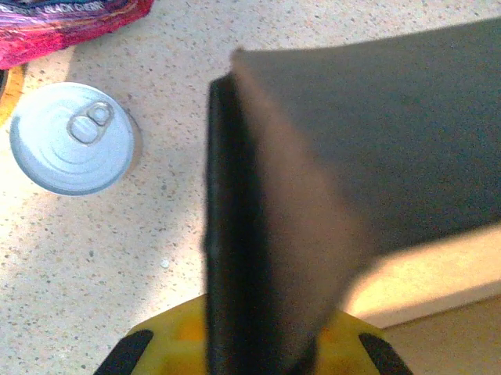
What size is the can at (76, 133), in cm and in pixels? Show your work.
Physical size ≈ 7.4 cm
Endpoints: (31, 179), (111, 98)
Apparent size = √((111 - 31)² + (179 - 98)²) = 114 px
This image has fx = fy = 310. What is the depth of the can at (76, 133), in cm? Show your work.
Distance from the camera = focal length × physical size / apparent size = 310 × 7.4 / 114 = 20.1 cm
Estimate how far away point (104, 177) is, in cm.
20.8
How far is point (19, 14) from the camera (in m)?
0.201
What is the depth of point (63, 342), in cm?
26.7
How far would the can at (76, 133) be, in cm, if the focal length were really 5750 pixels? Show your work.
Distance from the camera = focal length × physical size / apparent size = 5750 × 7.4 / 114 = 373.2 cm
